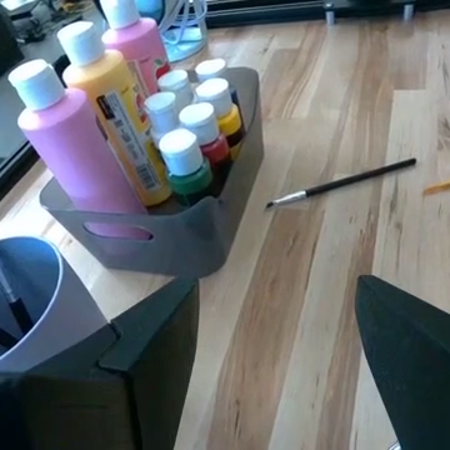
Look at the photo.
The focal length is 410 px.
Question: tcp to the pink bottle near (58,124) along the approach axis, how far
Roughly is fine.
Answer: 172 millimetres

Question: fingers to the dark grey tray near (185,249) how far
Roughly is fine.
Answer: 195 millimetres

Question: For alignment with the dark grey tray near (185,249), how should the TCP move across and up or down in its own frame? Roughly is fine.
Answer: 51 millimetres to the left; 61 millimetres down

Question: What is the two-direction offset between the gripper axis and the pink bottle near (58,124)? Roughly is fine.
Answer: 129 millimetres to the left; 30 millimetres up

